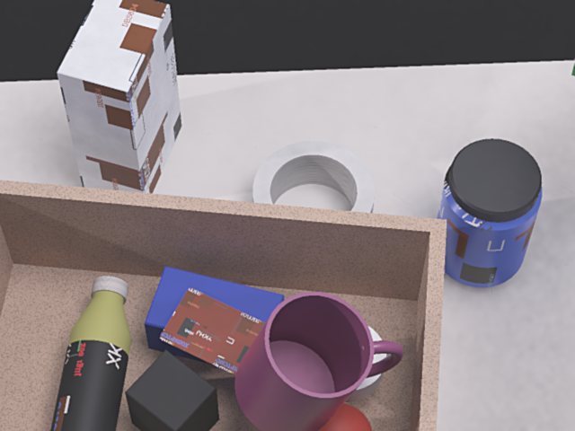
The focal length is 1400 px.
Given 80 inches, is the block at 172,398 nearer the camera than that? Reply YES or NO.
Answer: YES
For this image, determine the depth of the surface at 248,109. Don't use digits.
Answer: fifty-two inches
Would the bottle at 95,362 be more than 22 inches from the camera in this shot? Reply YES or NO.
Answer: YES
Check: the card at 211,330 nearer than 31 inches to camera? Reply YES or NO.
Answer: NO
